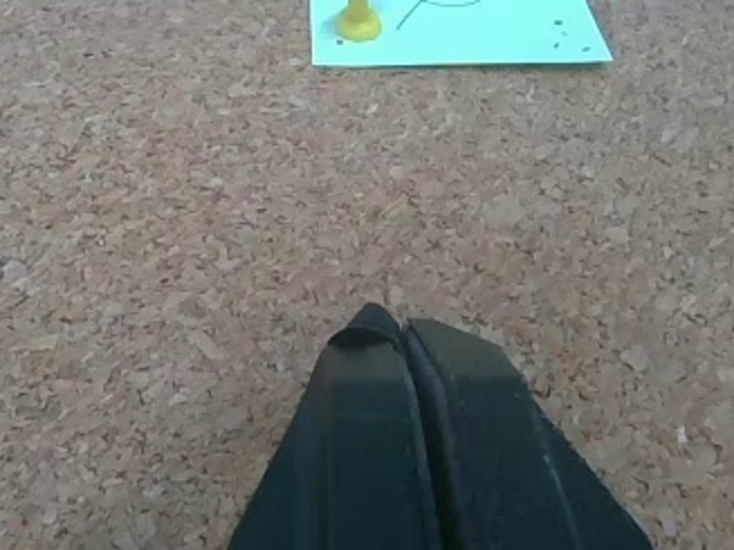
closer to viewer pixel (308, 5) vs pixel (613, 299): pixel (613, 299)
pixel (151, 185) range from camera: 13 cm
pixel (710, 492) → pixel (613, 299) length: 3 cm
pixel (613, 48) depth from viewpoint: 16 cm
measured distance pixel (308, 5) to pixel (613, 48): 6 cm
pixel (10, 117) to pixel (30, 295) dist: 4 cm
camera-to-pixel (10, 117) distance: 13 cm
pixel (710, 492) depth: 10 cm
